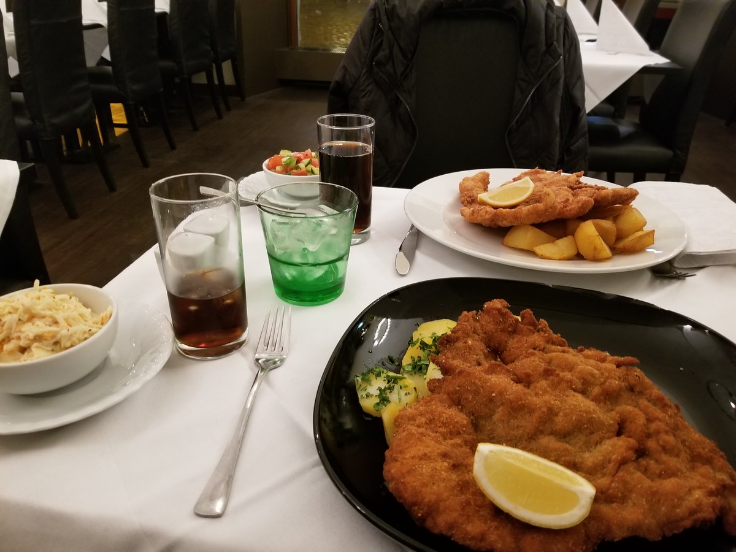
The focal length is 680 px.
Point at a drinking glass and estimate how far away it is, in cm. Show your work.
Position in the image: (202, 262)
Edges: (191, 174), (214, 357)
Span in pixels = √((214 - 191)² + (357 - 174)²) = 184 px
Physical span ≈ 14.1 cm
Distance from the camera = focal length · physical span / span in pixels = 680 · 14.1 / 184 = 52.1 cm
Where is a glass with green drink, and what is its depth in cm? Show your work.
Position in the image: (308, 239)
Edges: (306, 181), (308, 304)
Span in pixels = √((308 - 306)² + (304 - 181)²) = 123 px
Physical span ≈ 10.7 cm
Distance from the camera = focal length · physical span / span in pixels = 680 · 10.7 / 123 = 59.2 cm
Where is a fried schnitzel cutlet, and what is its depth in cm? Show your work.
Position in the image: (541, 199)
Edges: (461, 202), (638, 192)
Span in pixels = √((638 - 461)² + (202 - 192)²) = 177 px
Physical span ≈ 17.3 cm
Distance from the camera = focal length · physical span / span in pixels = 680 · 17.3 / 177 = 66.5 cm
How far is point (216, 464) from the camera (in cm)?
43.8
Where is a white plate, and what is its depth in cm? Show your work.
Position in the image: (488, 246)
Edges: (404, 210), (682, 248)
Span in pixels = √((682 - 404)² + (248 - 210)²) = 281 px
Physical span ≈ 28.5 cm
Distance from the camera = focal length · physical span / span in pixels = 680 · 28.5 / 281 = 69.0 cm
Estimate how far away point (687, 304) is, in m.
0.603
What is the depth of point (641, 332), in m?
0.532
